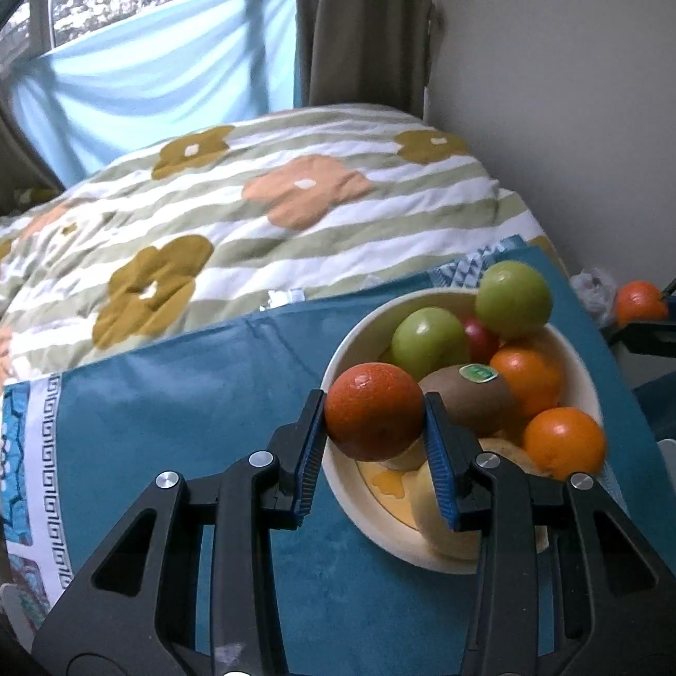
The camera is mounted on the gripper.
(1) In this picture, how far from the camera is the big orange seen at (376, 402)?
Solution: 10.1 centimeters.
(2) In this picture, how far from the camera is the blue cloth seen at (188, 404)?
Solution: 20.4 centimeters.
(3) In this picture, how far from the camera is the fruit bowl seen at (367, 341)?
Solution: 21.7 centimeters.
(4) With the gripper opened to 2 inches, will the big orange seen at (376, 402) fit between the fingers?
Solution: Yep.
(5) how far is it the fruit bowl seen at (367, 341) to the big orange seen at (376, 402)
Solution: 11.7 centimeters.
